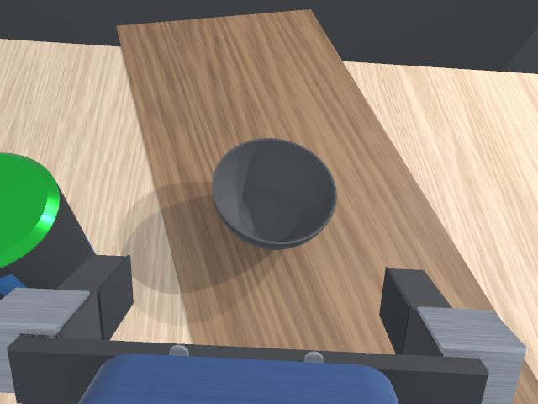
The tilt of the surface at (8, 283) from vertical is 0°.
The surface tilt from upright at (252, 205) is 90°.
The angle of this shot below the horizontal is 58°.
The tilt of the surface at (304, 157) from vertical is 10°.
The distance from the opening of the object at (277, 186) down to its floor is 41 millimeters.
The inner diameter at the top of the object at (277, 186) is 91 millimeters.
